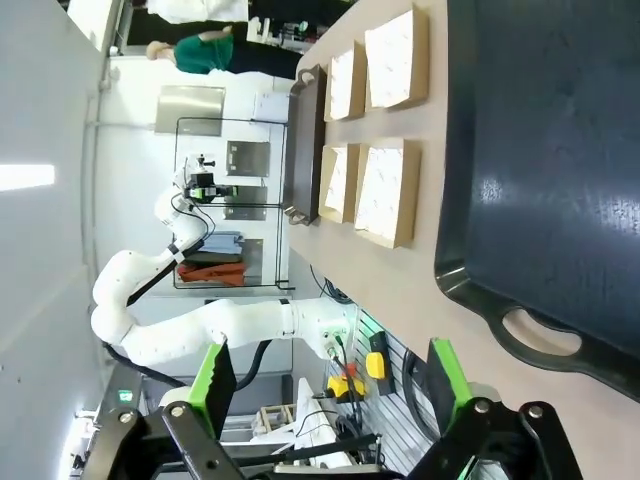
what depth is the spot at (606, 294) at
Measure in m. 0.20
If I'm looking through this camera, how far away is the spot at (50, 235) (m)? 2.50
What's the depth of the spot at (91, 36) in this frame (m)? 2.88
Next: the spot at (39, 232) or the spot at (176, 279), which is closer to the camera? spot at (39, 232)
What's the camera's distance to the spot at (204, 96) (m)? 3.76
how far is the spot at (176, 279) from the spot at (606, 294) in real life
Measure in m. 4.30
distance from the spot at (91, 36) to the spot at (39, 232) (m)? 2.28
